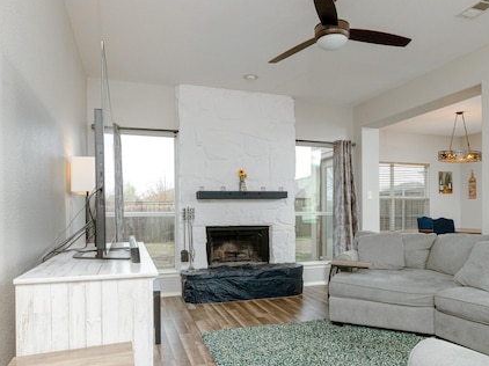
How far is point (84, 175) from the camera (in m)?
2.689
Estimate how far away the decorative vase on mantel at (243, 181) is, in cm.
516.4
